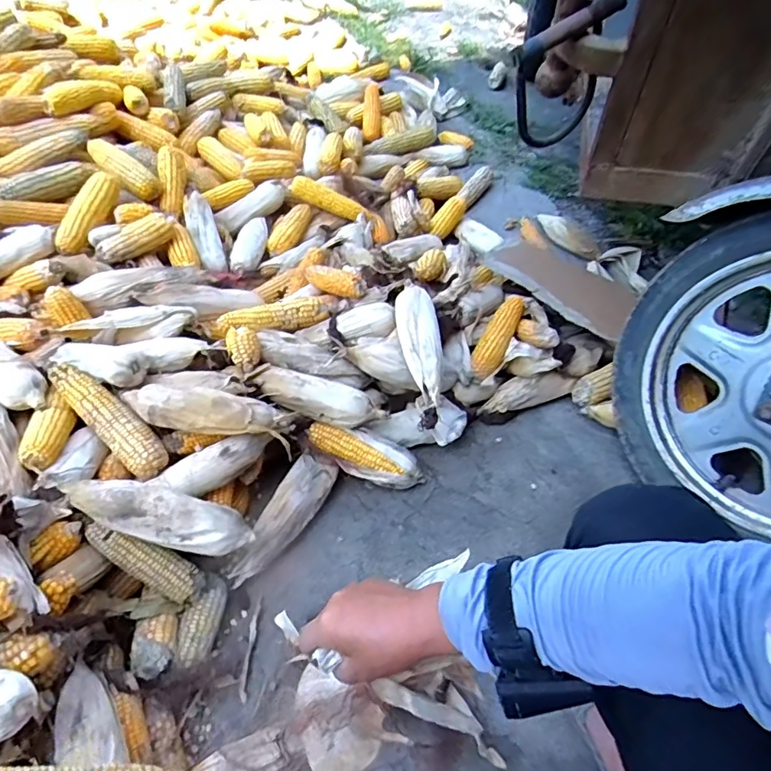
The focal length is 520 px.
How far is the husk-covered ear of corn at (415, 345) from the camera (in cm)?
82.2
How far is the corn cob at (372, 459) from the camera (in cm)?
80.1
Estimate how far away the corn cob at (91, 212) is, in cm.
91.7
